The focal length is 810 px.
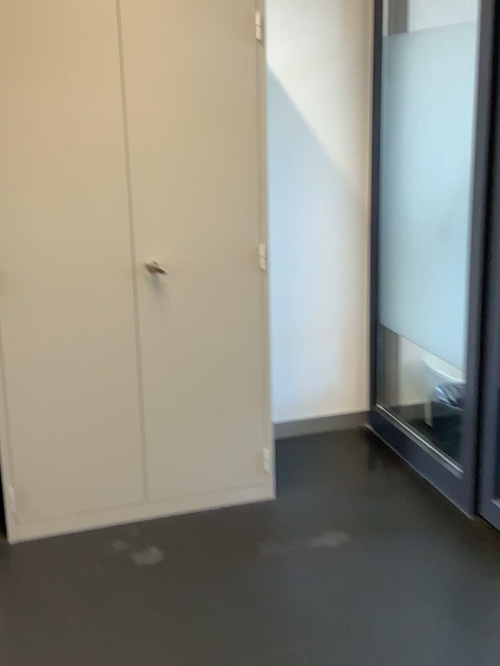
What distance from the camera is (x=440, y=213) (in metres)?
3.43

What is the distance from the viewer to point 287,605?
2.56 meters

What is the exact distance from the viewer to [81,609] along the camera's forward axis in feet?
8.34

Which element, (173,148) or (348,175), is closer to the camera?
(173,148)

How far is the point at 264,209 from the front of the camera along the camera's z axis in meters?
3.38

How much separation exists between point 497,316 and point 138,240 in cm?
127

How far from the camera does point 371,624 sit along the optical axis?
2.46 meters

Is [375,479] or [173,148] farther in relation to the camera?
[375,479]

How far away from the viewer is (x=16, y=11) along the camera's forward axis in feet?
8.05

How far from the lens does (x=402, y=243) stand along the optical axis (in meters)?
3.60

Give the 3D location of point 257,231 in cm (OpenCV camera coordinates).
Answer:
(3, -36, 289)

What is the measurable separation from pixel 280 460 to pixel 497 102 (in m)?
1.73

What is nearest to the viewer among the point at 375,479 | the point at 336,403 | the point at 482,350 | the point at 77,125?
the point at 77,125

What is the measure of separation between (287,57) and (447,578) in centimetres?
206

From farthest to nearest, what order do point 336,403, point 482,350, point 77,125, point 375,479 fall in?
point 336,403
point 375,479
point 482,350
point 77,125

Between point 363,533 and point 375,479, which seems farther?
point 375,479

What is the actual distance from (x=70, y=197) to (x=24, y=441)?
867mm

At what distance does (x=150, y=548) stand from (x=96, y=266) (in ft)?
3.27

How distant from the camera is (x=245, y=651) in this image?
2355mm

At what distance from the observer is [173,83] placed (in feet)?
8.72

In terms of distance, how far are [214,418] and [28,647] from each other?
40.3 inches

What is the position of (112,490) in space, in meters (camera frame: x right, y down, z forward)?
(-0.50, 0.58, 3.01)

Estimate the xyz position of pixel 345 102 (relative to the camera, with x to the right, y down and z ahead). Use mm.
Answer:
(403, -976, 3403)
